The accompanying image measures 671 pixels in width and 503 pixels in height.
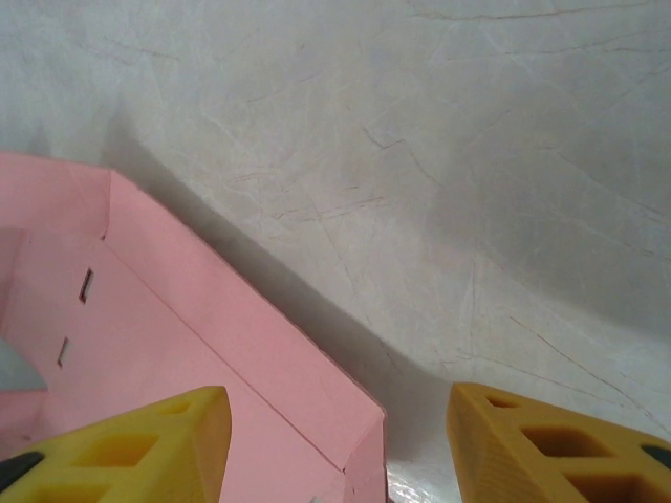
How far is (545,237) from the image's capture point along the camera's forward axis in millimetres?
114

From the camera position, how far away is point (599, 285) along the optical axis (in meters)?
0.110

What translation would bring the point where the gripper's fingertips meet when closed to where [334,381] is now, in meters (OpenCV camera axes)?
(0.000, 0.008, 0.045)

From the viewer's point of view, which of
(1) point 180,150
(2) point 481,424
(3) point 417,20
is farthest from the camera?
(1) point 180,150

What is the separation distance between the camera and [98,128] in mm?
189

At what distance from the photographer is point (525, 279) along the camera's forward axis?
118mm

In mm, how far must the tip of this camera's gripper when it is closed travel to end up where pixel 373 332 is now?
49

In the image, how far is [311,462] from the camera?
15.0 cm

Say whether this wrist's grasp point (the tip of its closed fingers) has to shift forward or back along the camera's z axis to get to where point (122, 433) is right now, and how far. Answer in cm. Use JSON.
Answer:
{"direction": "back", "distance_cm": 2.2}

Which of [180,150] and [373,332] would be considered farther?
[180,150]

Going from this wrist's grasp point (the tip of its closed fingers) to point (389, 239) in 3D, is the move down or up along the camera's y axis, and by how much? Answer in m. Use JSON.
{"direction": "up", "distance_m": 0.039}

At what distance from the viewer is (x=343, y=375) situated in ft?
0.446

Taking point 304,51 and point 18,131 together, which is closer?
point 304,51

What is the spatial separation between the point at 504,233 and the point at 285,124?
8.2cm

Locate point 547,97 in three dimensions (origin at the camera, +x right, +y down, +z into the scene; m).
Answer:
(0.059, -0.042, 0.111)

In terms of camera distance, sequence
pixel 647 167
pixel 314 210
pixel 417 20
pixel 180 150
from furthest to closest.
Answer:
1. pixel 180 150
2. pixel 314 210
3. pixel 417 20
4. pixel 647 167

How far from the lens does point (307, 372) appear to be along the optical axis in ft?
0.470

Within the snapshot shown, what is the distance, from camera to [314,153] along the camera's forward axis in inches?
5.62

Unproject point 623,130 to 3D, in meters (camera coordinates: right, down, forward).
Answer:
(0.075, -0.031, 0.104)

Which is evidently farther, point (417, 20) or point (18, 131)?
point (18, 131)

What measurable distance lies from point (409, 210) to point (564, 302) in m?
0.051

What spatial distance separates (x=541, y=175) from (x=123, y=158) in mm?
169

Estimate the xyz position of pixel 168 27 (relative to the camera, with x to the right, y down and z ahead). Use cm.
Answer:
(-6.6, -9.1, 16.5)

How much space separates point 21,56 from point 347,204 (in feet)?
0.645

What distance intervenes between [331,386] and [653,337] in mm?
93

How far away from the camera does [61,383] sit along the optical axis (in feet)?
0.726

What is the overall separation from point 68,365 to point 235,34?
0.186 metres
